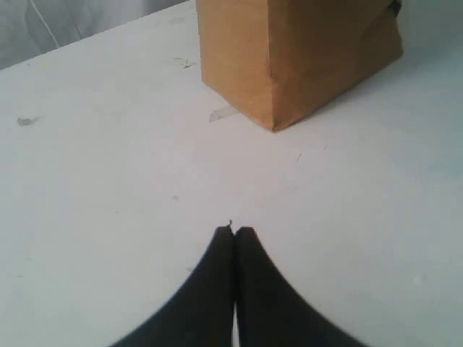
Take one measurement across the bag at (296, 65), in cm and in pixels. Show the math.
Real size ≈ 21.5 cm
Edge pixels: (202, 65), (386, 65)
Size in pixels = 386 − 202 = 184 px
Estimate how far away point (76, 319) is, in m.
0.258
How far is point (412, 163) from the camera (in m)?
0.304
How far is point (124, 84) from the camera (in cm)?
51.8
